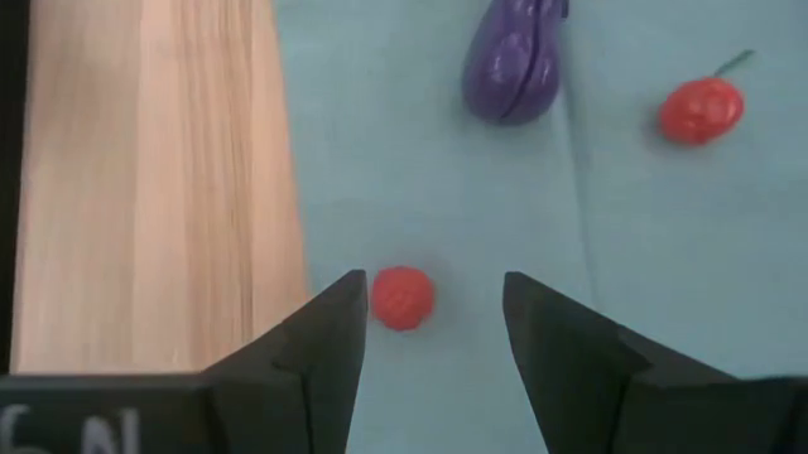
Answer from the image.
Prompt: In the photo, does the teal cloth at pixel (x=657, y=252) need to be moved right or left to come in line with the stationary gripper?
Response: Left.

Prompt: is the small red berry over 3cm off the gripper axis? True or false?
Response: False.

